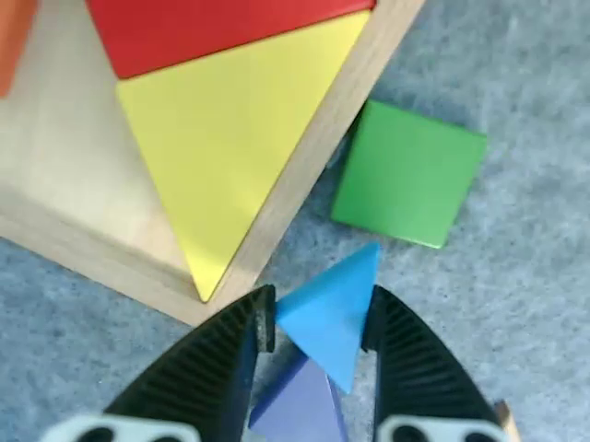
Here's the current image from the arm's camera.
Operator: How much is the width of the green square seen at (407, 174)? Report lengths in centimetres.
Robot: 3.6 centimetres
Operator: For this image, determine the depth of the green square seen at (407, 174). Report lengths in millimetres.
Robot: 118 millimetres
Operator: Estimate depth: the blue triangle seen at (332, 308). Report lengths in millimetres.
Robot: 110 millimetres
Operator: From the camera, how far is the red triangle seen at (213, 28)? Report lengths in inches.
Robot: 4.1 inches
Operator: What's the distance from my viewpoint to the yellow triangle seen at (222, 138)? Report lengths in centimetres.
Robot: 11.5 centimetres
